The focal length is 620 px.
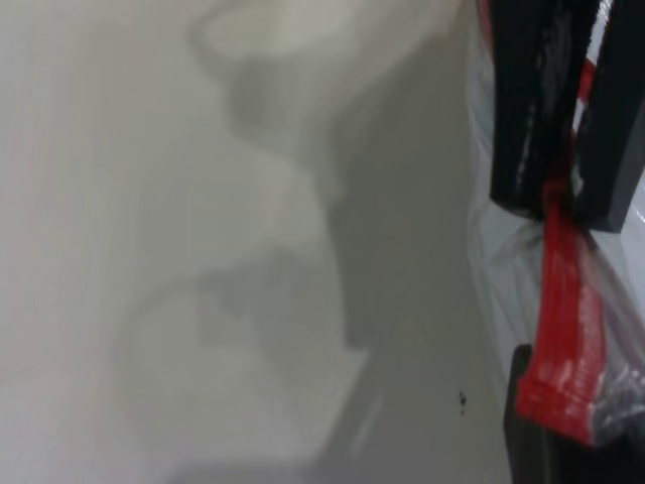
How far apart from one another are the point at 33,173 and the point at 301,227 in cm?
11.1

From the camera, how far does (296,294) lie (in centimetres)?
24.0

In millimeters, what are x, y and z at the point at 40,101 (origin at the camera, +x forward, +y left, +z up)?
(265, 123, 63)

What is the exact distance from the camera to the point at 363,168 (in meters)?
0.26

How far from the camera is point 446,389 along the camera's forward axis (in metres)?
0.23

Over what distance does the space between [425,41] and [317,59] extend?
5.2 cm

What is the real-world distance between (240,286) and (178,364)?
0.120ft

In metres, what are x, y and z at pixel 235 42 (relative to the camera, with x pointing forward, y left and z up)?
(0.282, 0.043, 0.094)

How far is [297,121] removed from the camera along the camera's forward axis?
26.9cm

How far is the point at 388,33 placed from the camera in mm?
289

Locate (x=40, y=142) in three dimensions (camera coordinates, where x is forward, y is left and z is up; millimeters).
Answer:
(258, 120, 44)

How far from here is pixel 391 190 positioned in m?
0.26

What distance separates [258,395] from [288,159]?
0.10 m

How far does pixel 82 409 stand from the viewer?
22.3cm

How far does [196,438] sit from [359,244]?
95 mm

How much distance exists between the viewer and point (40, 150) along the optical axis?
0.26 m

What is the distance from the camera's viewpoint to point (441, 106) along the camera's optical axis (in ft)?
0.90

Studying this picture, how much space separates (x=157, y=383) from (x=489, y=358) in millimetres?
124
